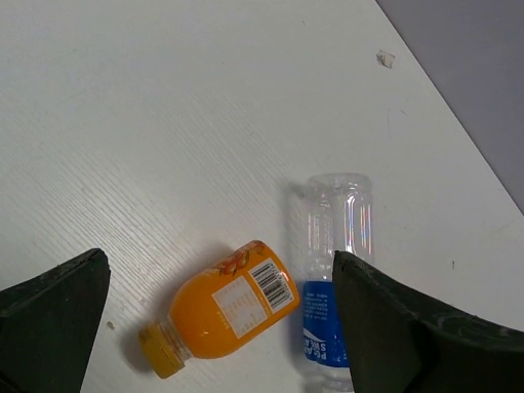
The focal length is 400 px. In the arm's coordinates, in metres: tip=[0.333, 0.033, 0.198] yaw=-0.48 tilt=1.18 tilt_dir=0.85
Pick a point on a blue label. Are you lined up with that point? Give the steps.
Blue label: at (324, 336)
Where the gripper would land, going straight down: (109, 284)
Offset right in the picture ~ 0.166 m
Offset up in the picture ~ -0.040 m
Picture right, in the arm's axes = (cos(yaw), sin(yaw)) = (cos(-0.48), sin(-0.48)) = (0.887, -0.462)
Picture up, in the arm's axes = (-sin(yaw), cos(yaw)) = (0.462, 0.887)
Move = offset right * picture right + offset up * picture up = 0.166 * (0.887, -0.462) + (-0.040) * (0.462, 0.887) = (0.129, -0.112) m
Goal = tip + move = (0.333, 0.033) + (0.129, -0.112) = (0.462, -0.079) m
Distance to move = sqrt(0.129**2 + (-0.112)**2) = 0.171 m
Lined up (within 0.02 m)? 0.171 >= 0.02, so no
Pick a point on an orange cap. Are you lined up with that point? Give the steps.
Orange cap: at (162, 356)
Where the gripper would land, going straight down: (109, 284)
Offset right in the picture ~ 0.030 m
Offset up in the picture ~ -0.050 m
Picture right, in the arm's axes = (cos(yaw), sin(yaw)) = (cos(-0.48), sin(-0.48)) = (0.887, -0.462)
Picture up, in the arm's axes = (-sin(yaw), cos(yaw)) = (0.462, 0.887)
Move = offset right * picture right + offset up * picture up = 0.030 * (0.887, -0.462) + (-0.050) * (0.462, 0.887) = (0.004, -0.058) m
Goal = tip + move = (0.333, 0.033) + (0.004, -0.058) = (0.337, -0.025) m
Distance to move = sqrt(0.004**2 + (-0.058)**2) = 0.058 m
Lined up (within 0.02 m)? 0.058 >= 0.02, so no
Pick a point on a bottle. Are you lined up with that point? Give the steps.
Bottle: at (246, 292)
Where the gripper would land, going straight down: (109, 284)
Offset right in the picture ~ 0.079 m
Offset up in the picture ~ -0.006 m
Picture right, in the arm's axes = (cos(yaw), sin(yaw)) = (cos(-0.48), sin(-0.48)) = (0.887, -0.462)
Picture up, in the arm's axes = (-sin(yaw), cos(yaw)) = (0.462, 0.887)
Move = offset right * picture right + offset up * picture up = 0.079 * (0.887, -0.462) + (-0.006) * (0.462, 0.887) = (0.067, -0.042) m
Goal = tip + move = (0.333, 0.033) + (0.067, -0.042) = (0.400, -0.009) m
Distance to move = sqrt(0.067**2 + (-0.042)**2) = 0.079 m
Lined up (within 0.02 m)? 0.079 >= 0.02, so no
